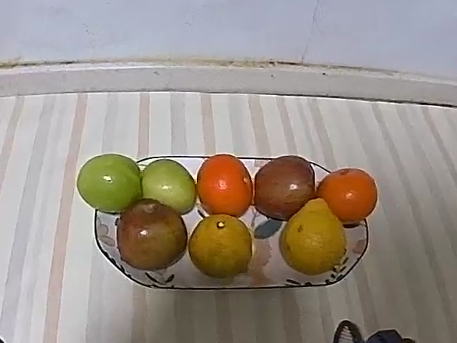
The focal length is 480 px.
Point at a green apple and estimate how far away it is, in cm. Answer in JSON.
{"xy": [167, 181], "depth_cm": 46.1}
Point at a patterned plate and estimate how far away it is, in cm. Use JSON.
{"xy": [266, 273], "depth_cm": 45.4}
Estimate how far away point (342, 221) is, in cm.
45.1
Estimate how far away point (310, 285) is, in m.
0.435
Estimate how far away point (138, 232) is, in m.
0.415
